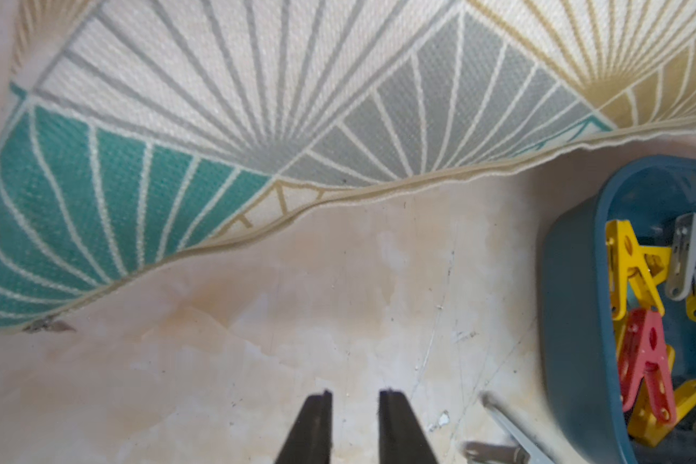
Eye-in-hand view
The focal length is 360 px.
To center the pillow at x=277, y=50 on the tool axis, the gripper moves 0.8 inches left and 3.1 inches up.
Compared with the fingertips, the grey floor clothespin at x=693, y=238 sits off to the side by 8.4 inches right.
Aligning the TCP with the red clothespin at x=643, y=357 requires a shift to the right.
